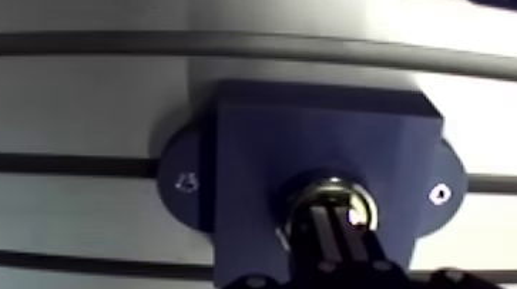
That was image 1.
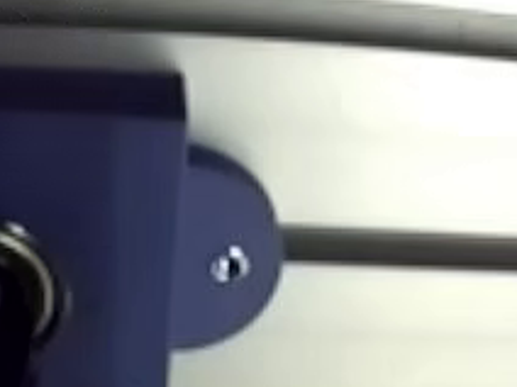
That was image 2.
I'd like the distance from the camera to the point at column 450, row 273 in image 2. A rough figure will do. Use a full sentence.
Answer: The image puts the point at column 450, row 273 in image 2 at a depth of 0.21 meters.
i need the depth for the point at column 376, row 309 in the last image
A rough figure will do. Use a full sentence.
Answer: The point at column 376, row 309 in the last image has a depth from the camera of 0.21 meters.
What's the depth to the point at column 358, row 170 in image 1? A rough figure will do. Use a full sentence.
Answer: Looking through the camera, the point at column 358, row 170 in image 1 is about 0.18 meters away.
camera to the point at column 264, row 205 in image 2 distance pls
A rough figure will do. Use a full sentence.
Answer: From the lens, the point at column 264, row 205 in image 2 is about 0.19 meters away.
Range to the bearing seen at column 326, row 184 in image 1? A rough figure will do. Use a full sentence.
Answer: The camera sees the bearing seen at column 326, row 184 in image 1 at a depth of 0.18 meters.
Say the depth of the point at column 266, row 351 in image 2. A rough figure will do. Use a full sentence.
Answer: From the lens, the point at column 266, row 351 in image 2 is about 0.21 meters away.
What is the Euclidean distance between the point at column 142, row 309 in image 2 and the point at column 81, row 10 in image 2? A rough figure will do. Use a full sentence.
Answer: Going straight from the point at column 142, row 309 in image 2 to the point at column 81, row 10 in image 2 covers 0.06 meters.
